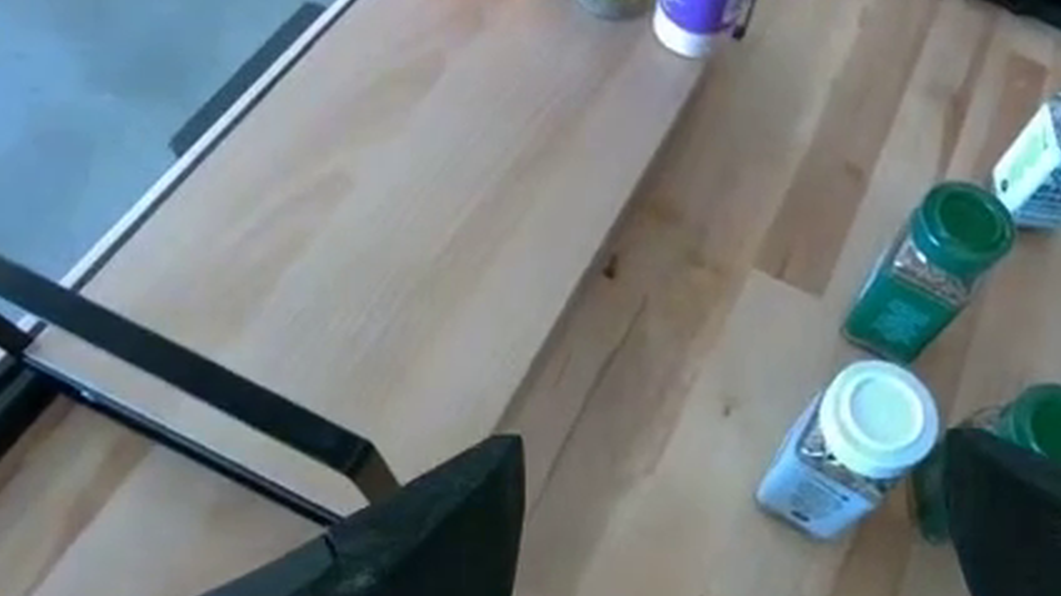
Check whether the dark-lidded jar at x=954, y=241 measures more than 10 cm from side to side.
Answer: nope
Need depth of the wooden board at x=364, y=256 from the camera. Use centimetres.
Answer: 38.8 cm, roughly.
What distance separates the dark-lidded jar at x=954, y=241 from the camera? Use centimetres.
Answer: The dark-lidded jar at x=954, y=241 sits about 36.1 cm away.
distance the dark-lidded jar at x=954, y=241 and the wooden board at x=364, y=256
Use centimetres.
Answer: 27.4 cm
